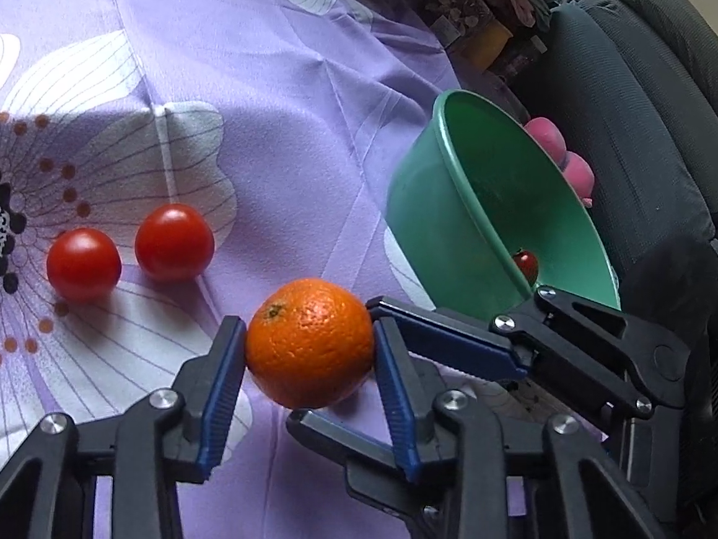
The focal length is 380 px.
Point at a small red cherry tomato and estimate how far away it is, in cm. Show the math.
Pixel: (173, 244)
Opposite edges: (164, 206), (183, 280)
Size in the image = sqrt((183 - 164)**2 + (280 - 206)**2) = 76 px
Physical size ~ 3.0 cm
Depth = focal length * physical size / size in the image = 380 * 3.0 / 76 = 15.0 cm
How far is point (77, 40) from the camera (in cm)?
16.4
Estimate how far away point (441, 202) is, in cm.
17.6
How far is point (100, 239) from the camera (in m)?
0.124
